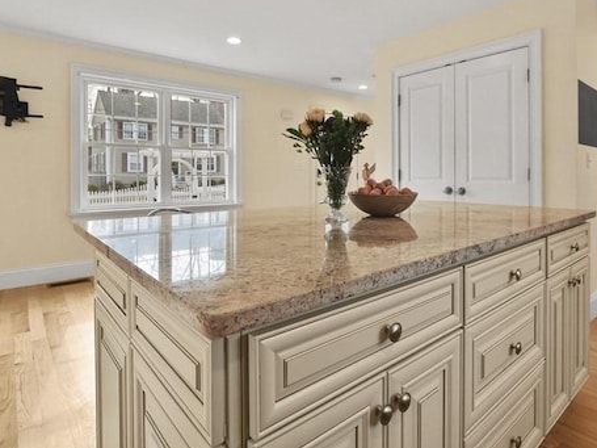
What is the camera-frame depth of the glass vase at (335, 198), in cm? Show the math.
Edges: (336, 167), (336, 223)
True size across the view ≈ 19.9 cm
Size in the image = 223 - 167 = 56 px
Focal length ≈ 380 px
Depth = focal length * true size / size in the image = 380 * 19.9 / 56 = 135.0 cm
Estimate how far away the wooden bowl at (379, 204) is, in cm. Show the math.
Edges: (348, 196), (417, 196)
True size across the view ≈ 26.9 cm
Size in the image = 417 - 348 = 69 px
Depth = focal length * true size / size in the image = 380 * 26.9 / 69 = 148.1 cm
